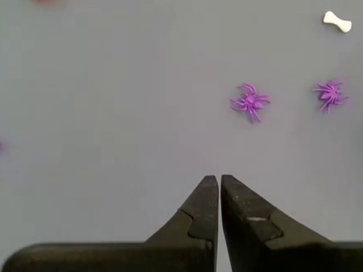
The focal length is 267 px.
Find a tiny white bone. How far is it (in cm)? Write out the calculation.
Position in the image: (337, 21)
Edges: (324, 15), (351, 28)
Span in the image = sqrt((351 - 324)^2 + (28 - 15)^2) = 30 px
Physical span ≈ 2.7 cm
Depth = focal length * physical span / span in the image = 267 * 2.7 / 30 = 24.0 cm
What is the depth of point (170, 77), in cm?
20.8
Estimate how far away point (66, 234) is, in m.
0.19
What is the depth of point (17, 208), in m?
0.19
